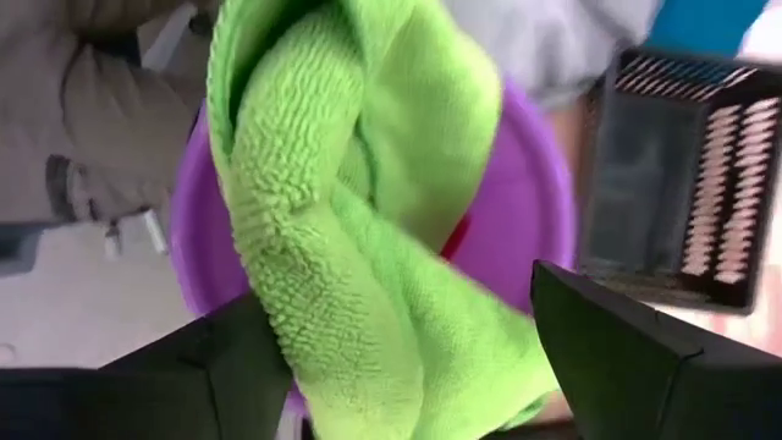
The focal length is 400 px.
Q: Tell me the sideways distance I'd have to cover to line up with the grey cloth located at x=552, y=40.
A) right 0.102 meters B) left 0.102 meters
A: A) right 0.102 meters
Q: Tell me the sideways distance I'd have to cover to line up with the green cloth located at x=315, y=170.
A) left 0.025 meters B) right 0.025 meters
A: A) left 0.025 meters
Q: Tell me the sideways distance I'd have to cover to line up with the purple bucket located at x=522, y=215.
A) left 0.051 meters B) right 0.051 meters
A: B) right 0.051 meters
